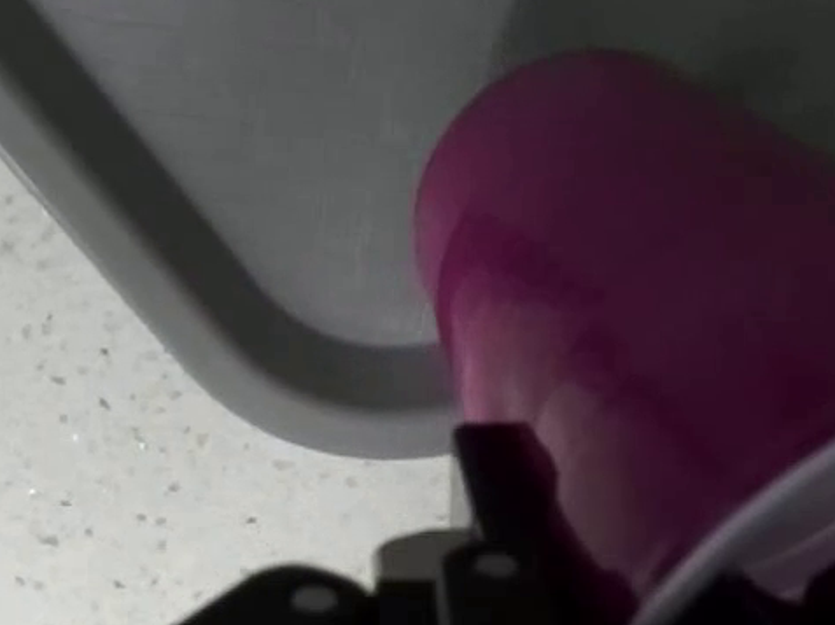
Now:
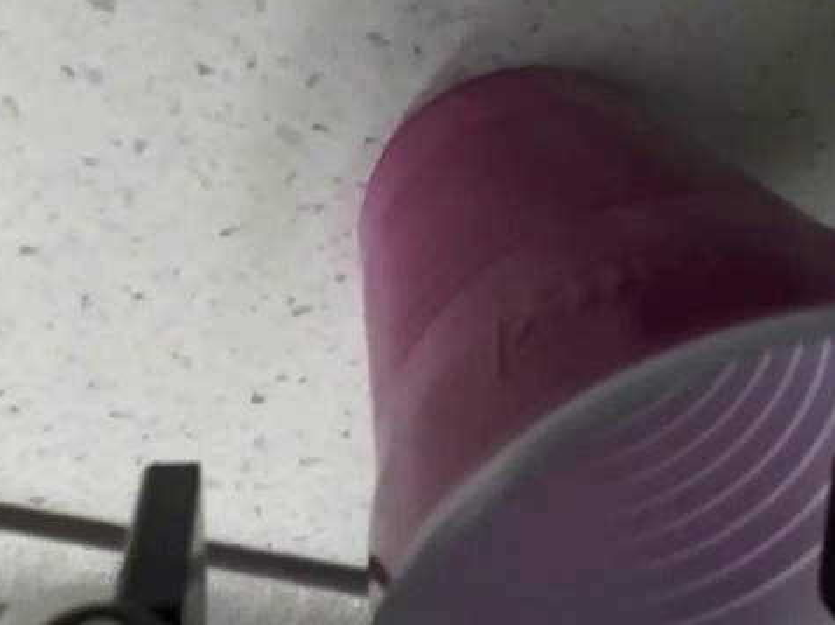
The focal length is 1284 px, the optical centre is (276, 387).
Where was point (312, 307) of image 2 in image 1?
out of view
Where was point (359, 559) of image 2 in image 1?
out of view
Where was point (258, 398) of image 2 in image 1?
out of view
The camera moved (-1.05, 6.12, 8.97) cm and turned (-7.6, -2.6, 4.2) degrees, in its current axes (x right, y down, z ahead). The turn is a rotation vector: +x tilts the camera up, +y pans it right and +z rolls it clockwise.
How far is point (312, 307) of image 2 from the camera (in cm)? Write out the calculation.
Same point in image 1: out of view, so can't triangulate
Depth: about 24.1 cm
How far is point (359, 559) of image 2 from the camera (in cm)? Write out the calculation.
Same point in image 1: out of view, so can't triangulate
Depth: about 27.7 cm
